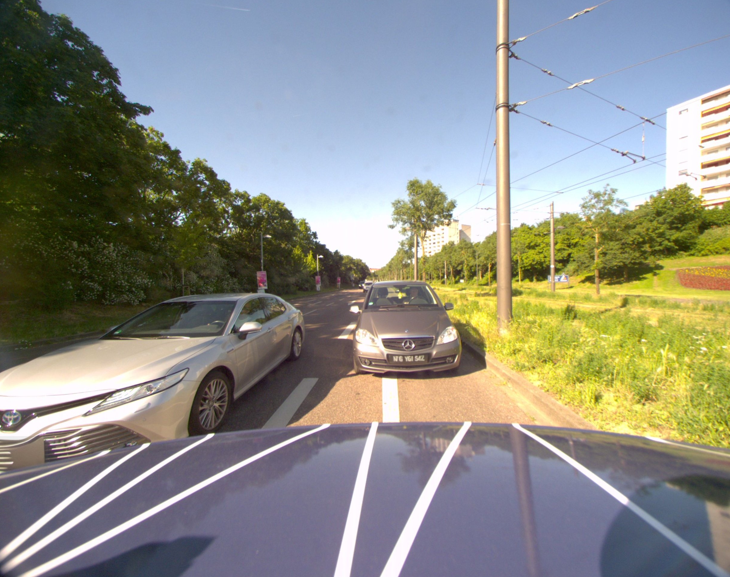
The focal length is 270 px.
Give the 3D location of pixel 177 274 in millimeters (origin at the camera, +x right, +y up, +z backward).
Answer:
(-13960, 1027, -21098)

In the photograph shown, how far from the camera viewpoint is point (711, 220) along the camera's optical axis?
112ft

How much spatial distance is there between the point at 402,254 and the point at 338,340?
1208 inches

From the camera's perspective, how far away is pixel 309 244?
2259 inches

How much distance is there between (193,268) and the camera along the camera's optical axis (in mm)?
22658

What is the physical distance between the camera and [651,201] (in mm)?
34400

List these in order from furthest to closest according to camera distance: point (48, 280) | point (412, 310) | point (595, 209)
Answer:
1. point (595, 209)
2. point (48, 280)
3. point (412, 310)

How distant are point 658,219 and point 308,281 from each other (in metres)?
51.1

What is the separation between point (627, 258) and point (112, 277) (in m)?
47.2

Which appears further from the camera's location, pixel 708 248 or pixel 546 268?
pixel 546 268

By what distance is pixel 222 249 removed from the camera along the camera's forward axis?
2790 centimetres

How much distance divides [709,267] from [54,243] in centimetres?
5736

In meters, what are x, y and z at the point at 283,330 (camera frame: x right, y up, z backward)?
(-1.48, -0.78, -5.11)

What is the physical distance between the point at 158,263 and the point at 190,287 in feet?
9.52

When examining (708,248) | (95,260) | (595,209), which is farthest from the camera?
(708,248)

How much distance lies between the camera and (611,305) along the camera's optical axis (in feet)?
46.9

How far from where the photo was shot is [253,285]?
29386 mm

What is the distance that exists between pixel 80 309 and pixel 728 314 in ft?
92.0

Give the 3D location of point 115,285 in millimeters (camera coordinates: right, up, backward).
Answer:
(-12879, 164, -14714)

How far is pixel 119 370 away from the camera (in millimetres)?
2776

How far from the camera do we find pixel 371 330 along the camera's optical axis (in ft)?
14.9

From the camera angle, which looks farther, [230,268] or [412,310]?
[230,268]

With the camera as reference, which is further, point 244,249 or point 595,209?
point 244,249
